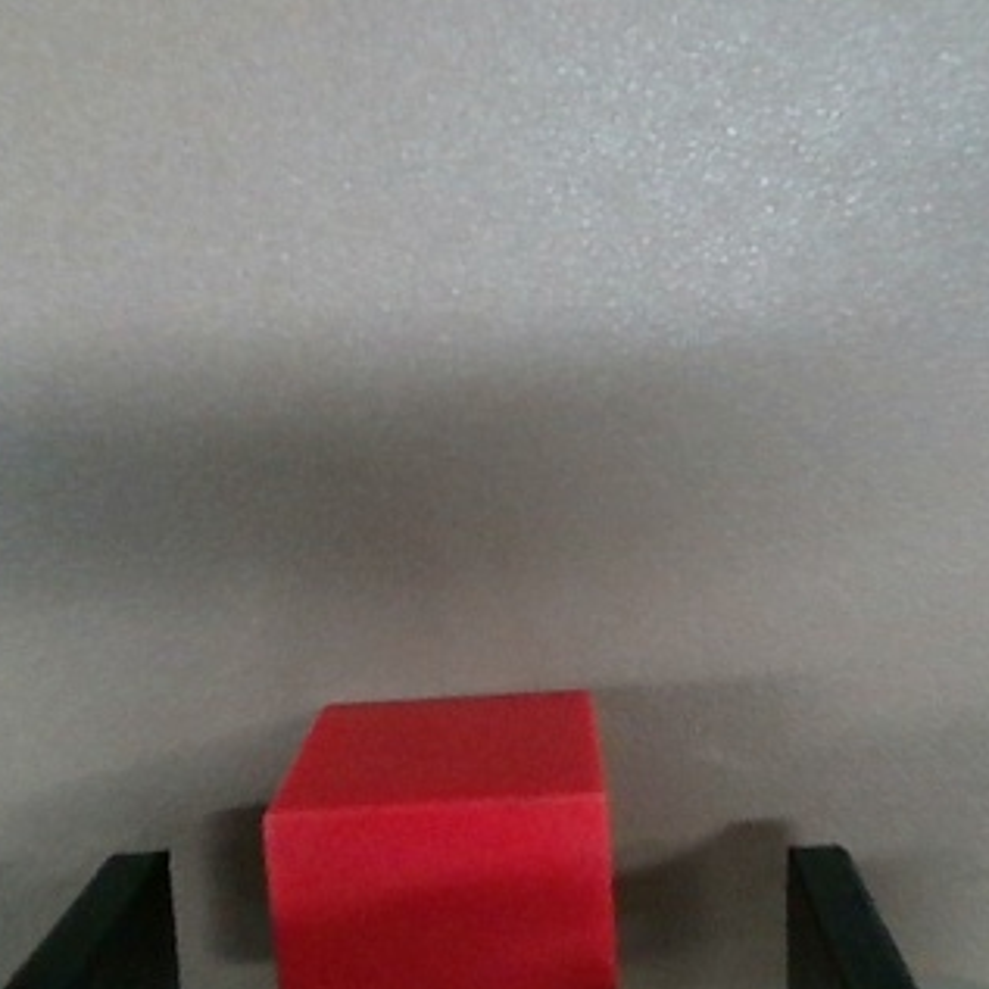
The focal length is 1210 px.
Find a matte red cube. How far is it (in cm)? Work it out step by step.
Location: (447, 906)
Endpoints: (268, 920), (613, 898)
Span in pixels = √((613 − 268)² + (920 − 898)²) = 346 px
True span ≈ 3.5 cm
Depth = focal length × true span / span in pixels = 1210 × 3.5 / 346 = 12.2 cm
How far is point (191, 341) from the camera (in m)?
0.147
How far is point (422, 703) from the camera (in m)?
0.151
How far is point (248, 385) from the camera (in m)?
0.147
